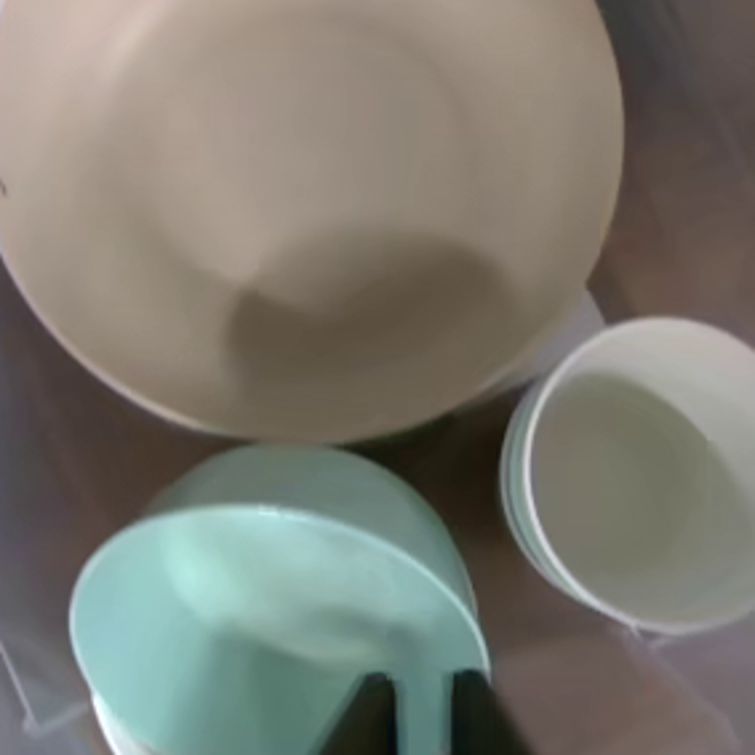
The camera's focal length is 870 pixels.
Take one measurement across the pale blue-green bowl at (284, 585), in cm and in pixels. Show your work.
Actual span ≈ 11.3 cm
Opposite edges: (70, 618), (473, 618)
Apparent span = 473 - 70 = 403 px
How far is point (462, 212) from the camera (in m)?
0.324
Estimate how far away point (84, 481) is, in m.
0.329
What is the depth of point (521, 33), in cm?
30.1
